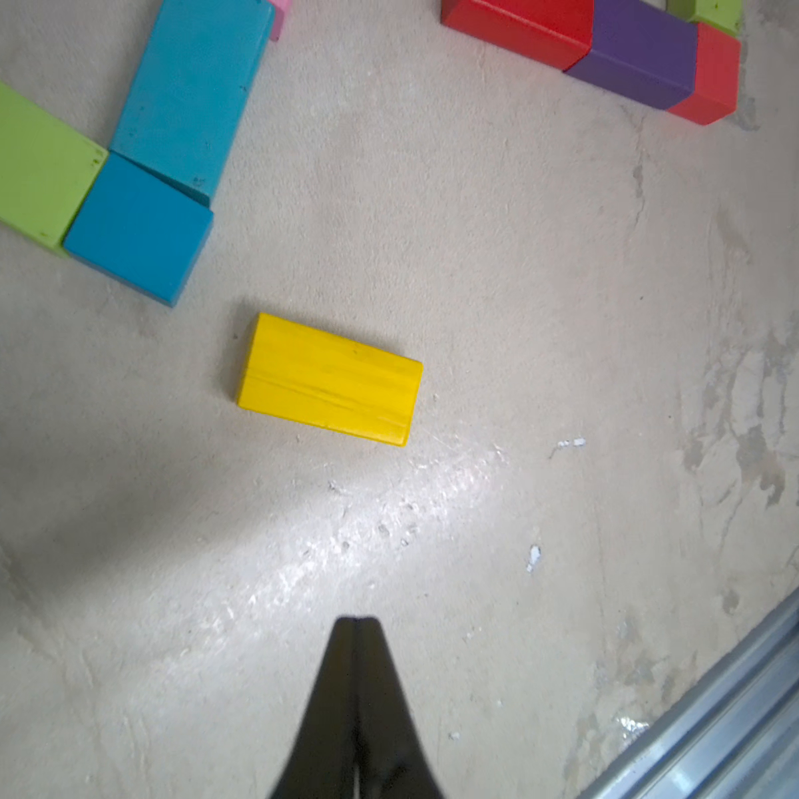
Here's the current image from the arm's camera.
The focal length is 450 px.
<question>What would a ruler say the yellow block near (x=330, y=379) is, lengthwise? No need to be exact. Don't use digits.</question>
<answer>two inches</answer>
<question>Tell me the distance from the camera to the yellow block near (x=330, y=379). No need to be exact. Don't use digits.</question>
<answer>six inches</answer>
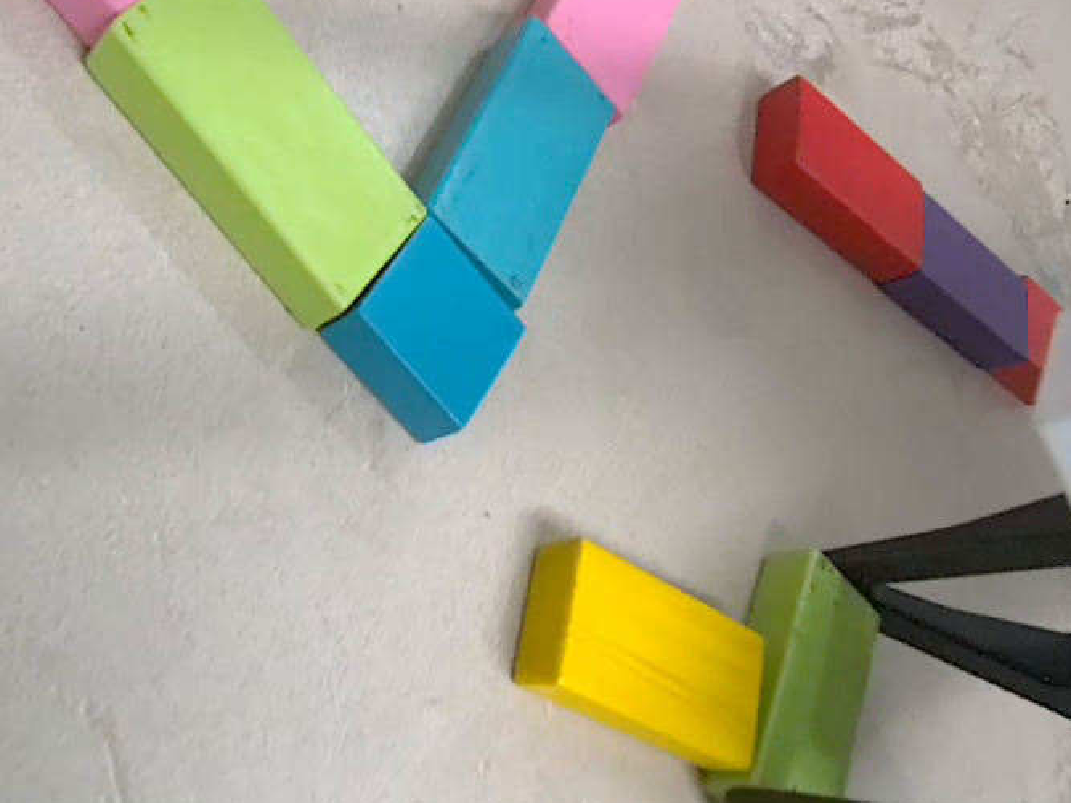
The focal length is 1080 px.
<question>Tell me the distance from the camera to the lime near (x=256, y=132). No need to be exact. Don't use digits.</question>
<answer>seven inches</answer>
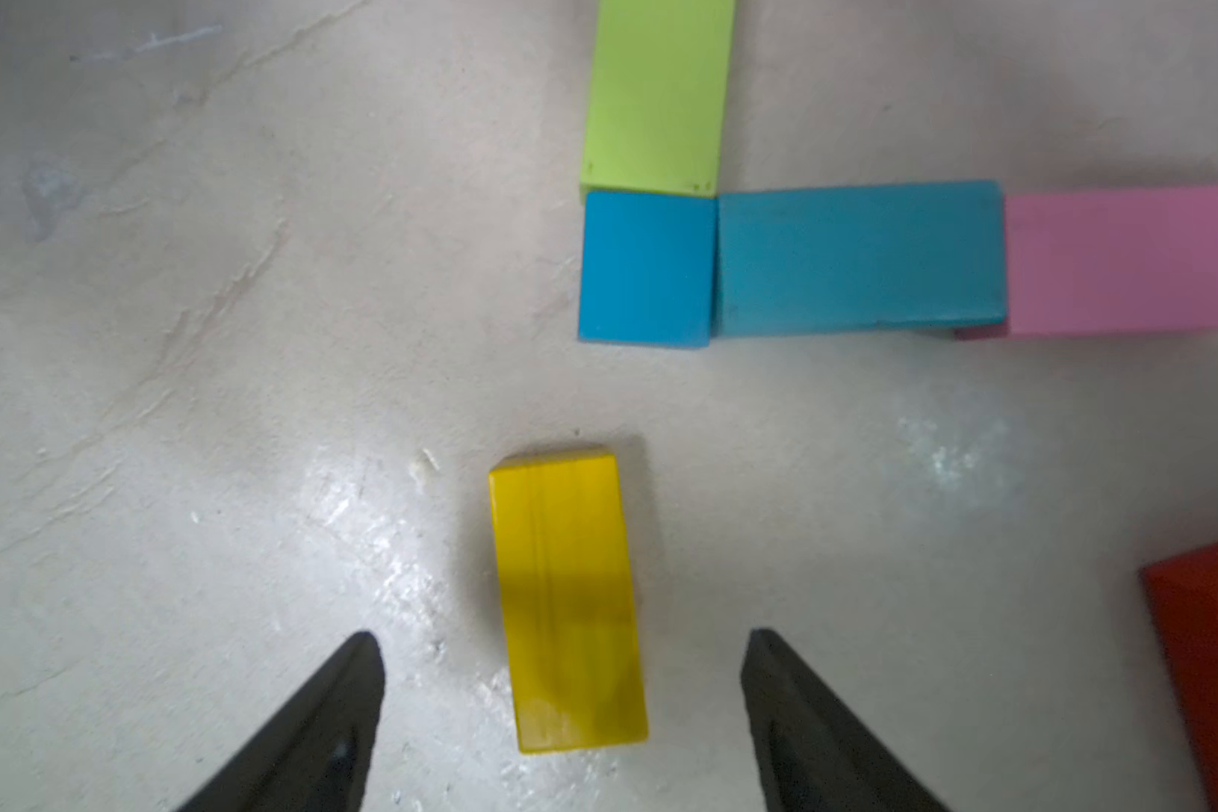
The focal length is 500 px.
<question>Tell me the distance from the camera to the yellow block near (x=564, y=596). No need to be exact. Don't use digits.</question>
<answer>four inches</answer>
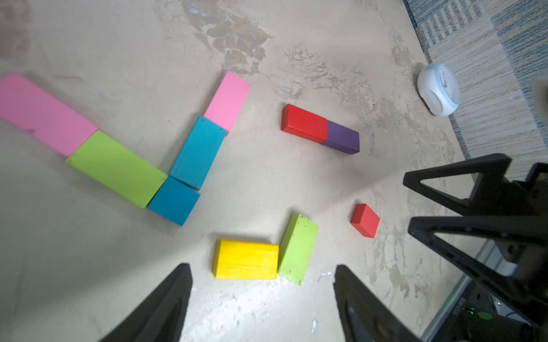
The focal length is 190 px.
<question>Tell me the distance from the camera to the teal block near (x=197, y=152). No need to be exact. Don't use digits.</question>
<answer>seven inches</answer>
